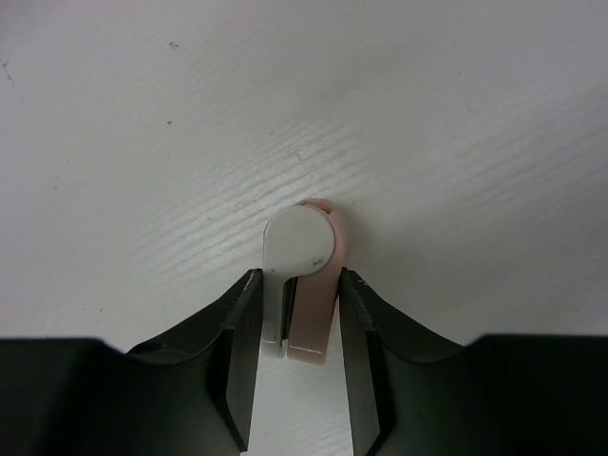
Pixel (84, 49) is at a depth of 0.182 metres.
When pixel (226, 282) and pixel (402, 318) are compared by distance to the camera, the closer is pixel (402, 318).
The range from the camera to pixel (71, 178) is 0.192 metres.
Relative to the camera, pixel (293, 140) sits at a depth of 0.160 metres.
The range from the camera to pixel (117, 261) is 0.190 metres.
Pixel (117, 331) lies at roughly 0.194 metres from the camera.
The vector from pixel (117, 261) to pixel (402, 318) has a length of 0.153 metres.
